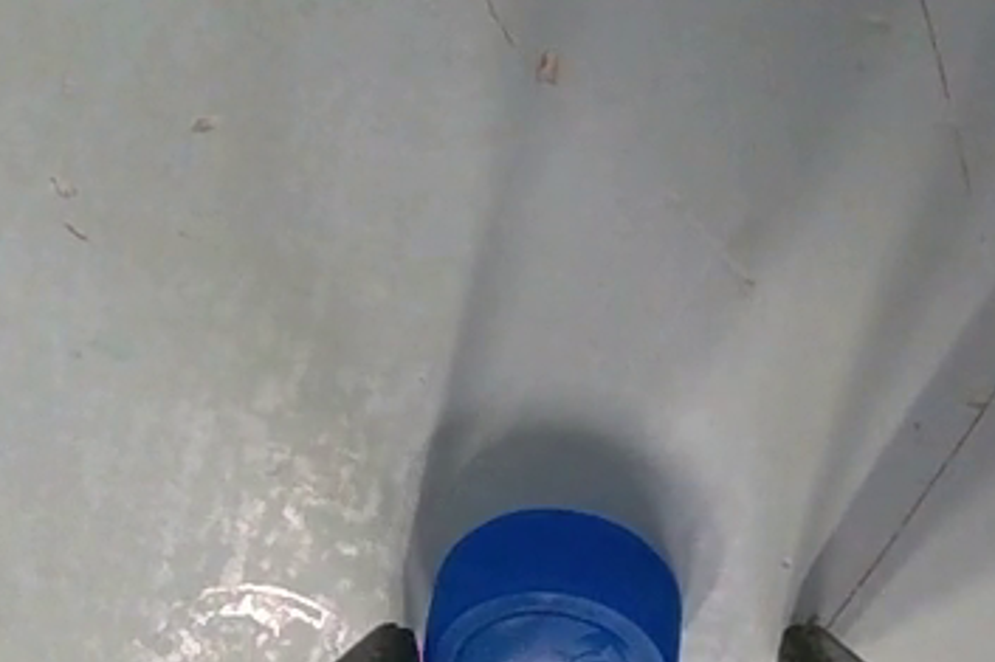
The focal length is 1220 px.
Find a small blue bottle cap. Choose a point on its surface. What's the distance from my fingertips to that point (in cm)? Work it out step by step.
Where the fingertips would meet: pixel (596, 652), depth ≈ 14.9 cm
Small blue bottle cap: pixel (553, 615), depth ≈ 13.2 cm
Forward = object depth - fingertip depth = 13.2 - 14.9 = -1.7 cm
Right of the fingertips ≈ -0.4 cm
Down from the fingertips ≈ -0.6 cm
Distance = √(forward² + right² + down²) = √((-1.7)² + (-0.4)² + (-0.6)²) = 1.8 cm
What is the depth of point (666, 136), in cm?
11.2
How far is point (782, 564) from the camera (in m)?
0.142
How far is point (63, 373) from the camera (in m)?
0.133
